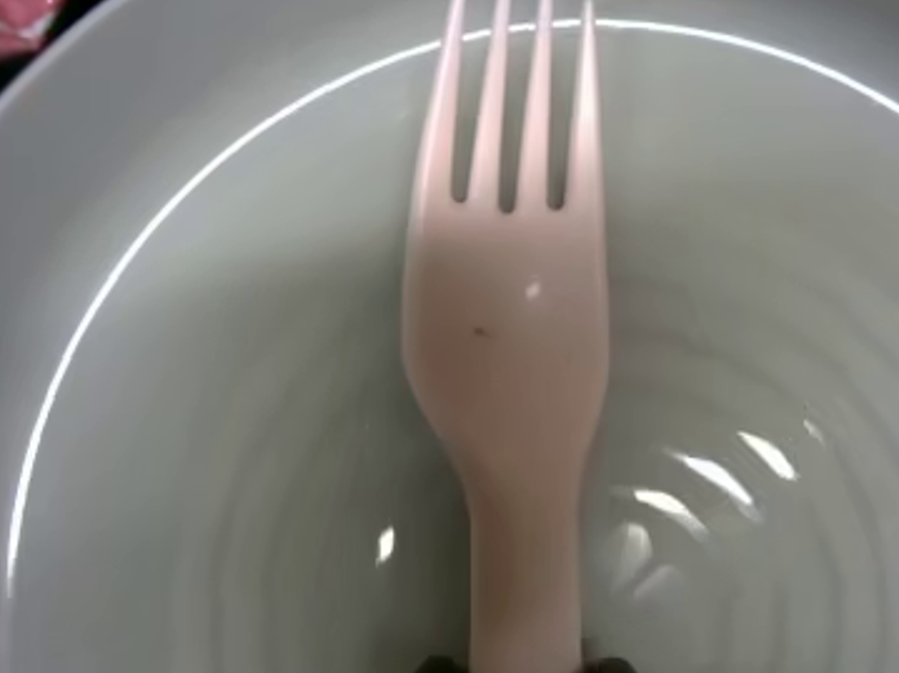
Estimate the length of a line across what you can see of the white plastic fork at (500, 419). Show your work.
True size ≈ 2.1 cm
Edge pixels: (426, 419), (597, 419)
Apparent size = 597 − 426 = 171 px
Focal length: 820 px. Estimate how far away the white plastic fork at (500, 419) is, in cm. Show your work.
Depth = focal length × true size / apparent size = 820 × 2.1 / 171 = 10.1 cm
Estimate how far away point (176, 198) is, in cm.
10.4
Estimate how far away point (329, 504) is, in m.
0.11
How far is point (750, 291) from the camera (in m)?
0.11
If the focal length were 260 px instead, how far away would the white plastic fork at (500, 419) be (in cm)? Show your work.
Depth = focal length × true size / apparent size = 260 × 2.1 / 171 = 3.2 cm
